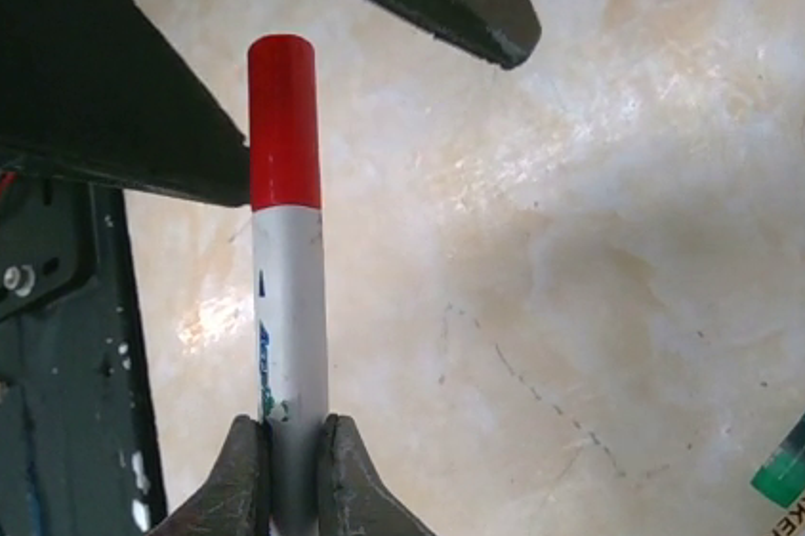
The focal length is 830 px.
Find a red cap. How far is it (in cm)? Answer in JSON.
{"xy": [283, 136], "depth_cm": 14.4}
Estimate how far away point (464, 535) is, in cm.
23.0
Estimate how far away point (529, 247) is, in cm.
23.0
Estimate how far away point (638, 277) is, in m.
0.211
